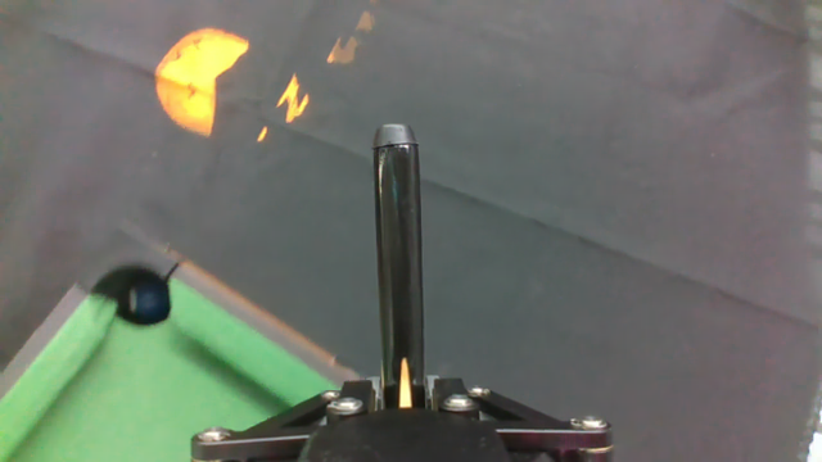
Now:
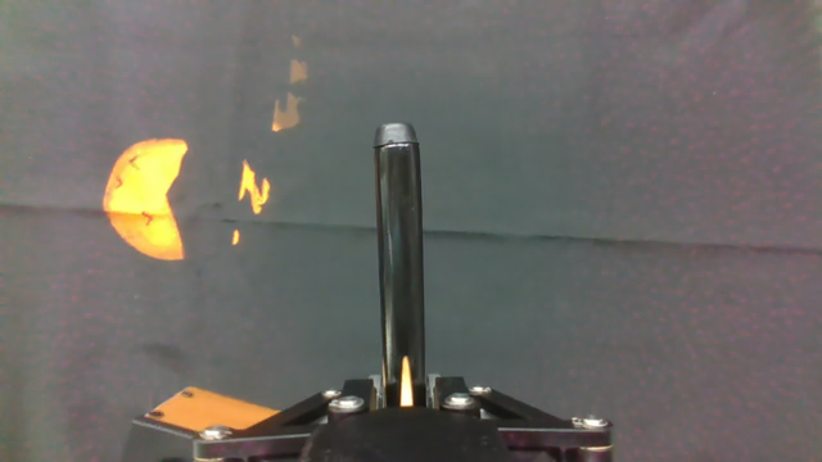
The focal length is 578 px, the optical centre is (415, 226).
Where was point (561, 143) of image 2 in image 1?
[572, 151]
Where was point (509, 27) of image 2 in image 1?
[554, 46]
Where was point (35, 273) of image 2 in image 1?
[70, 104]
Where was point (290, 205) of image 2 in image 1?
[319, 124]
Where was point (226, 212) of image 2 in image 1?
[262, 111]
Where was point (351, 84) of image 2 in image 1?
[407, 45]
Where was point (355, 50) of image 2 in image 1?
[419, 21]
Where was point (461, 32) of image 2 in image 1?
[513, 37]
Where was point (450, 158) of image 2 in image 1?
[471, 131]
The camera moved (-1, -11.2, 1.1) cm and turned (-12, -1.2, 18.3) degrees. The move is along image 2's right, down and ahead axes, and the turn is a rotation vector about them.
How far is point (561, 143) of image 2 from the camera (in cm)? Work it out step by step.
Same point in image 1: (572, 151)
Lens distortion: small
With the camera's turn undone = (572, 151) rotated by (12, 1.2, -18.3) degrees = (541, -28)
Disparity in y = -28 − 143 = -171 px
Pixels from centre = -28 − 226 = -254 px
Depth = (focal length × move down − pixels from centre × move ahead) ÷ disparity = (578 × (-11.2) − (-254) × 1.1) ÷ (-171) = (-6473.6 − (-279.4)) ÷ (-171) = -6194.2 ÷ (-171) = 36.2 cm
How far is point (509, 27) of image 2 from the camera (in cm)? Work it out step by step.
Same point in image 1: (554, 46)
Lens distortion: small
With the camera's turn undone = (554, 46) rotated by (12, 1.2, -18.3) degrees = (491, -140)
Disparity in y = -140 − 27 = -167 px
Pixels from centre = -140 − 226 = -366 px
Depth = (focal length × move down − pixels from centre × move ahead) ÷ disparity = (578 × (-11.2) − (-366) × 1.1) ÷ (-167) = (-6473.6 − (-402.6)) ÷ (-167) = -6071 ÷ (-167) = 36.4 cm
